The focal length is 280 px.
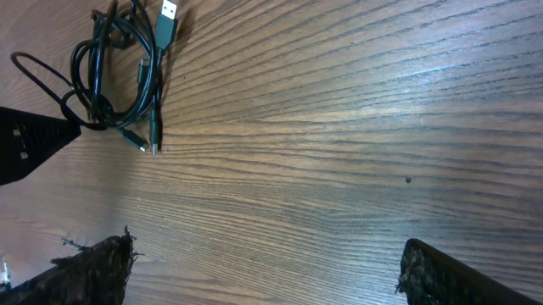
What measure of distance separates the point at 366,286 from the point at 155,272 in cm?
26.9

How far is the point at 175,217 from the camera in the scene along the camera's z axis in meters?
0.31

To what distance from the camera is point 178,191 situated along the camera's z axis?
298 millimetres

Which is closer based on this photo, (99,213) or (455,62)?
(455,62)

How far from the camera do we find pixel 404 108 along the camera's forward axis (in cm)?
16.9

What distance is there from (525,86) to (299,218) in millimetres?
160

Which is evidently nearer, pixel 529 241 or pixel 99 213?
pixel 529 241

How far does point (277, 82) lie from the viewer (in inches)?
8.40

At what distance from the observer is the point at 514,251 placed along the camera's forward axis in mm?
151

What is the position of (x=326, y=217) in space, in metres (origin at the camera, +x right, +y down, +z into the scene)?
(0.043, 0.050, 0.209)

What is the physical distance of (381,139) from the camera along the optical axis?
179mm

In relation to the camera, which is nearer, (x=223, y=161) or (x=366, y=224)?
(x=366, y=224)

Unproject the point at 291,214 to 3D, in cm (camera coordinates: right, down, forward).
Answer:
(1.8, 5.2, 22.6)

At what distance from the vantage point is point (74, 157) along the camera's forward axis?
42.3 cm

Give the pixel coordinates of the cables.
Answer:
[120,77]

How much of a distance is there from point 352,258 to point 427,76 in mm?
134

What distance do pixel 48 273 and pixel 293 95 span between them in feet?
0.57

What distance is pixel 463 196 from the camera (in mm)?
159
